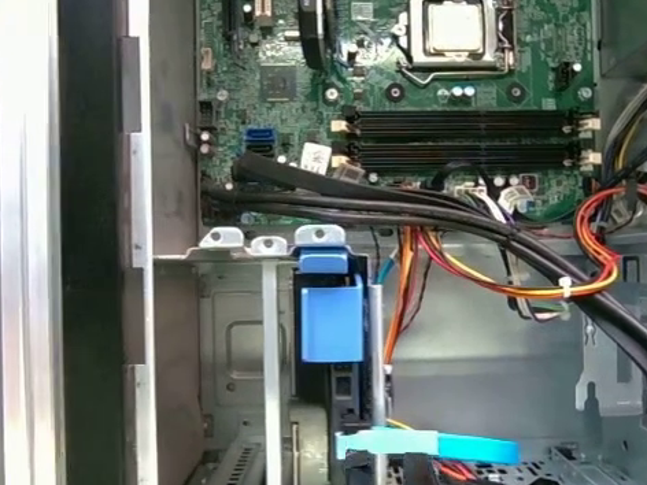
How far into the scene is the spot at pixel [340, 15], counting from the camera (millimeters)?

335 mm

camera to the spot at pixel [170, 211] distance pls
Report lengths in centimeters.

28.3 cm

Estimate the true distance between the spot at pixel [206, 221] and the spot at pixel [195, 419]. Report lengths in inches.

4.5 in

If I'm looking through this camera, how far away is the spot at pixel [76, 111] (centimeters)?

17.6 cm

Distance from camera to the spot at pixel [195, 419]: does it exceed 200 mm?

yes

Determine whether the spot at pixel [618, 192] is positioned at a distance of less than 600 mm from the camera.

yes

